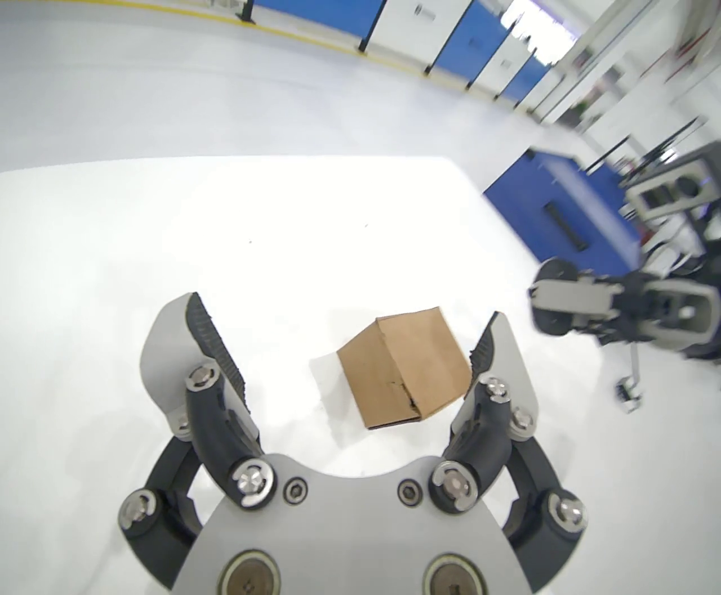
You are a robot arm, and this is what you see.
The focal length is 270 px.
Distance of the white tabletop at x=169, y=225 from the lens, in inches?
10.1in

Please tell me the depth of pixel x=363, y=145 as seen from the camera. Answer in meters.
1.874m

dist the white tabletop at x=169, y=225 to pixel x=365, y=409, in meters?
0.260m

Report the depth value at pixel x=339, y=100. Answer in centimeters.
203.6cm

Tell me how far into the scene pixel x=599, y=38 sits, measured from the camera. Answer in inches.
150.5in

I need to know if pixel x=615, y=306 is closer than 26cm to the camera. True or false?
True

